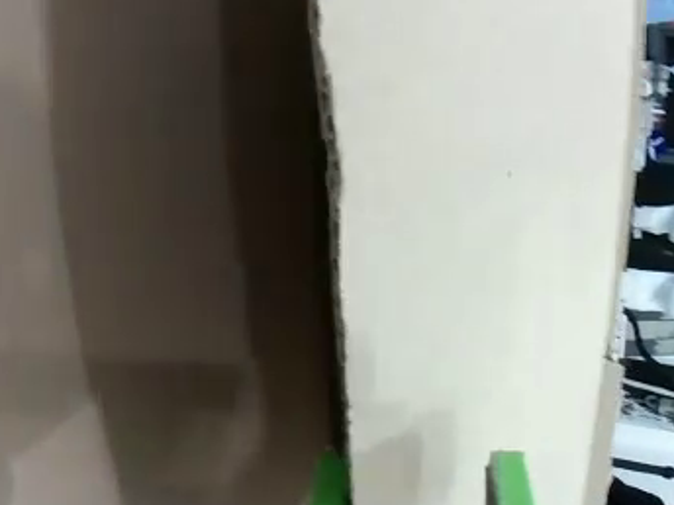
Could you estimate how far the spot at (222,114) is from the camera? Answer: Approximately 19.3 cm
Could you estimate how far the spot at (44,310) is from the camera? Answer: Approximately 14.4 cm
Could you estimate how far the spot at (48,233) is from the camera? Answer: Approximately 14.3 cm
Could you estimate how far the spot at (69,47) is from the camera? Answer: Approximately 14.1 cm
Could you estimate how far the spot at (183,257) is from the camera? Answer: Approximately 18.6 cm
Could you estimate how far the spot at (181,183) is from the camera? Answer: Approximately 18.1 cm
